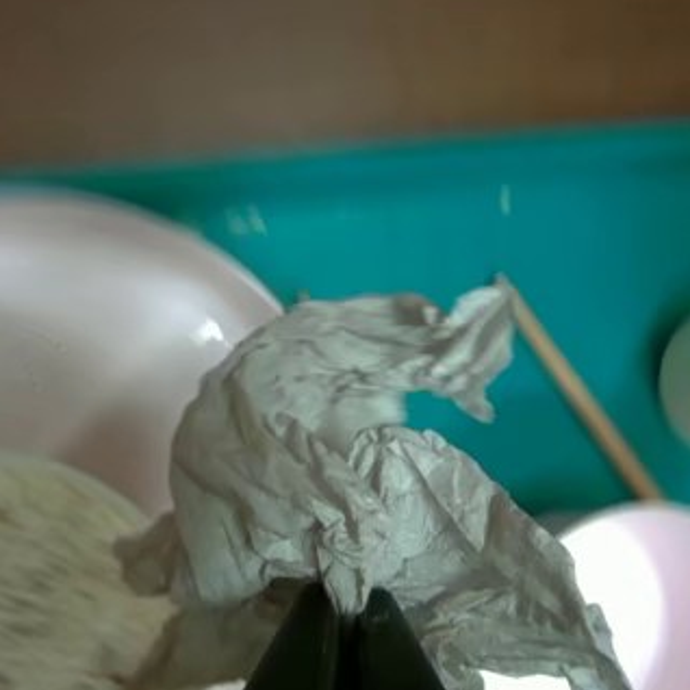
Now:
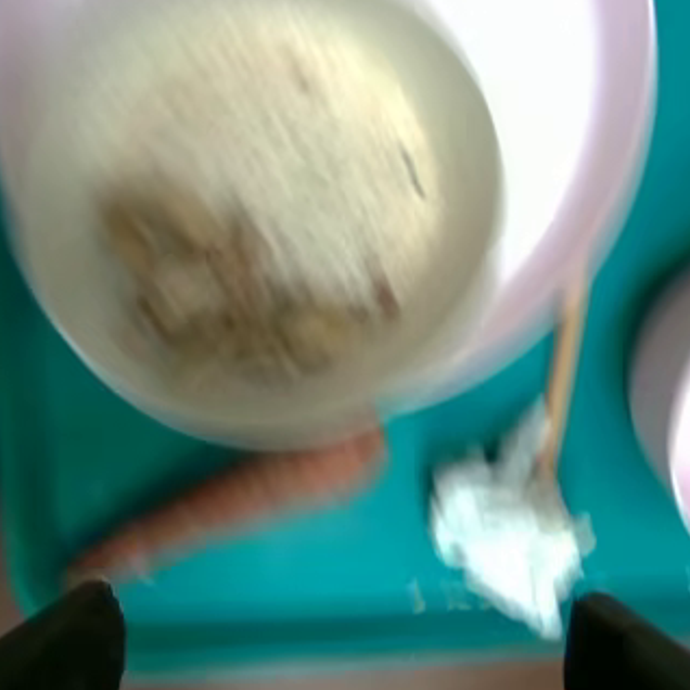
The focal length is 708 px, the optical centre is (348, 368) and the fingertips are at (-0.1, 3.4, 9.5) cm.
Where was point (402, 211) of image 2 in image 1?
[121, 604]
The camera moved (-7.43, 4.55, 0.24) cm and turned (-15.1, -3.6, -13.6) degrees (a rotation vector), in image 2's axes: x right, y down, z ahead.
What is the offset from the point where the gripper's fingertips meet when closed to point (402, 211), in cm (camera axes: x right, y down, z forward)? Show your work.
Match in image 1: (121, 604)
Lens distortion: small
Corrected for the turn = (121, 604) rotated by (15.1, 3.6, 13.6) degrees = (152, 358)
Disparity in x = 152 − 402 = -250 px
Pixels from centre = 152 − 348 = -196 px
Depth = (focal length × move right − pixels from centre × move ahead) / disparity = (708 × (-7.43) − (-196) × 0.24) / (-250) = (-5260.44 − (-47.04)) / (-250) = -5213.4 / (-250) = 20.9 cm
Right of the camera = (x − centre x) × depth / focal length = (402 − 348) × 20.9 / 708 = 1.6 cm
Down from the camera = (y − centre y) × depth / focal length = (211 − 368) × 20.9 / 708 = -4.6 cm
Offset = (right, down, depth) − fingertips = (1.6, -4.6, 20.9) − (-0.1, 3.4, 9.5) = (1.7, -8.0, 11.4) cm
Would the fingertips close on that exact spot? no
